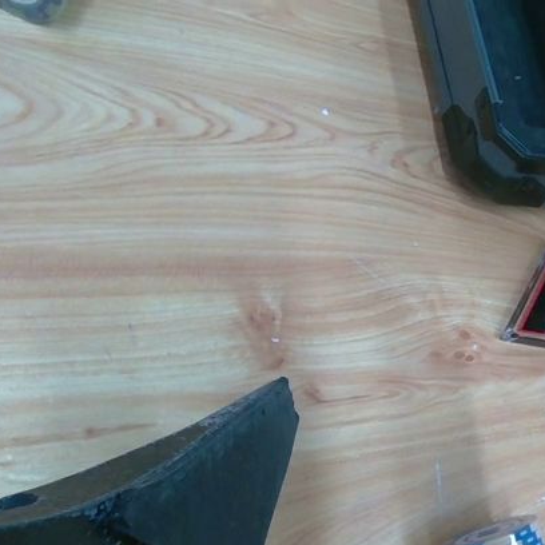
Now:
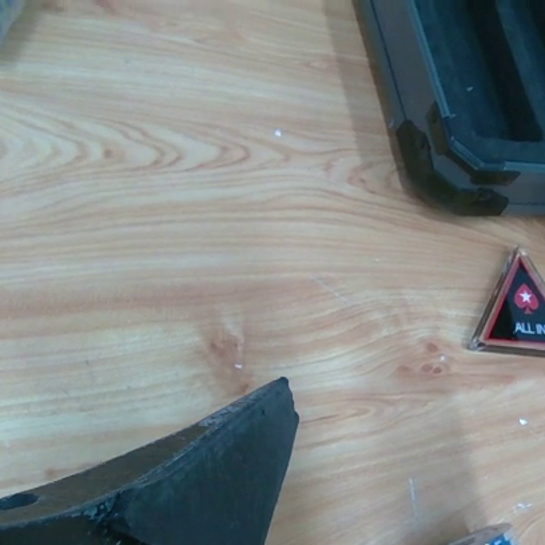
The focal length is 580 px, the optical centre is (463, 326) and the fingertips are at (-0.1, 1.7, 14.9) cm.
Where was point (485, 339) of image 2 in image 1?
[518, 331]
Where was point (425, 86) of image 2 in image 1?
[475, 71]
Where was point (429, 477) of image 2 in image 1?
[456, 464]
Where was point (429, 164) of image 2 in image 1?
[474, 150]
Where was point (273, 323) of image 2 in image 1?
[311, 300]
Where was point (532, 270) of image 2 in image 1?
out of view
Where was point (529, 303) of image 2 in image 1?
out of view
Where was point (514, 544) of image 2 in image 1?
[540, 536]
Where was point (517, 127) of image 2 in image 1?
out of view
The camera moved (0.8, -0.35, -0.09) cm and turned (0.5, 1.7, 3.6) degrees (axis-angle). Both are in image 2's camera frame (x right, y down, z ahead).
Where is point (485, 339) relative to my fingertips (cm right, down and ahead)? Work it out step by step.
In image 1: (518, 331)
Lens distortion: small
Without the rotation = (518, 331) rotated by (-0.5, -1.7, -3.6) degrees = (501, 333)
Shift in x = 501 − 485 = 16 px
Pixels from centre = 501 − 463 = 38 px
Depth = (focal length × move right − pixels from centre × move ahead) ÷ shift = (580 × 0.8 − 38 × (-0.09)) ÷ 16 = (464 − (-3.42)) ÷ 16 = 467.42 ÷ 16 = 29.2 cm
Right of the camera = (x − centre x) × depth ÷ focal length = (485 − 463) × 29.2 ÷ 580 = 1.1 cm
Down from the camera = (y − centre y) × depth ÷ focal length = (339 − 326) × 29.2 ÷ 580 = 0.7 cm
From the fingertips = (right, down, depth) − fingertips = (1.1, 0.7, 29.2) − (-0.1, 1.7, 14.9) = (1.2, -1.0, 14.3) cm
Would closing now pinch that exact spot? no
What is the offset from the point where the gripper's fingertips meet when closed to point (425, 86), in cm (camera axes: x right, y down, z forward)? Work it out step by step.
In image 1: (475, 71)
Lens distortion: small
Without the rotation = (475, 71) rotated by (-0.5, -1.7, -3.6) degrees = (442, 77)
Shift in x = 442 − 425 = 17 px
Pixels from centre = 442 − 463 = -21 px
Depth = (focal length × move right − pixels from centre × move ahead) ÷ shift = (580 × 0.8 − (-21) × (-0.09)) ÷ 17 = (464 − 1.89) ÷ 17 = 462.11 ÷ 17 = 27.2 cm
Right of the camera = (x − centre x) × depth ÷ focal length = (425 − 463) × 27.2 ÷ 580 = -1.8 cm
Down from the camera = (y − centre y) × depth ÷ focal length = (86 − 326) × 27.2 ÷ 580 = -11.3 cm
From the fingertips = (right, down, depth) − fingertips = (-1.8, -11.3, 27.2) − (-0.1, 1.7, 14.9) = (-1.7, -13.0, 12.3) cm
Would closing now pinch that exact spot? no
